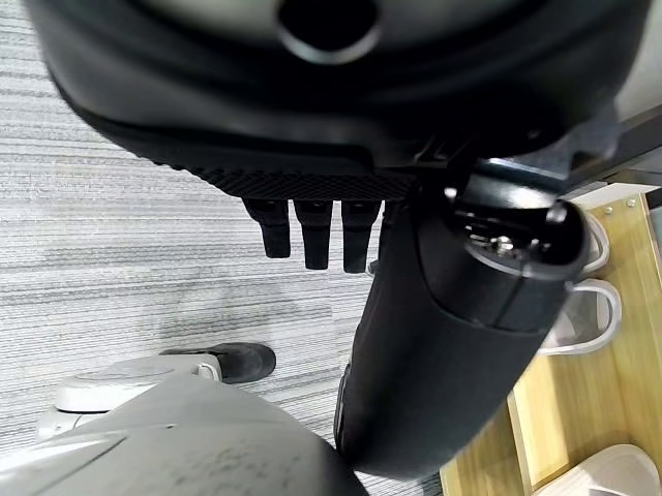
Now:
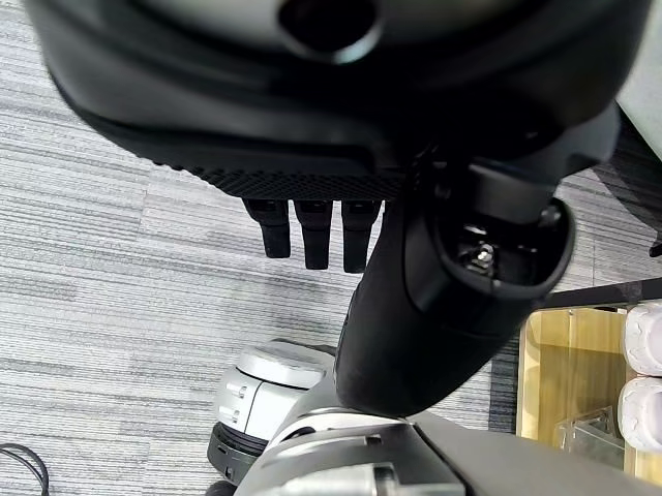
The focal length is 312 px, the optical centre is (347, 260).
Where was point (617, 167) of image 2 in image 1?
hidden
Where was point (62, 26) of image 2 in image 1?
on the gripper
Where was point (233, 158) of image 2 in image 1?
on the gripper
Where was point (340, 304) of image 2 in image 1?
[230, 295]
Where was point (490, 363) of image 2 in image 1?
hidden
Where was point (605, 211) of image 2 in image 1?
hidden
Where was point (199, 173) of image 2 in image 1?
on the gripper
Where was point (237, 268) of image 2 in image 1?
[95, 284]
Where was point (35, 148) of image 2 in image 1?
out of view
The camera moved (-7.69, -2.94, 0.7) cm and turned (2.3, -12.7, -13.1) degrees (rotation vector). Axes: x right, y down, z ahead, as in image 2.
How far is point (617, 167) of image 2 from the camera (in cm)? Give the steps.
Same point in image 1: hidden, so can't triangulate
Depth ≈ 72.4 cm
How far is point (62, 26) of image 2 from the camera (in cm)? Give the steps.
Same point in image 1: it moves with the camera, so can't triangulate
Depth ≈ 3.9 cm
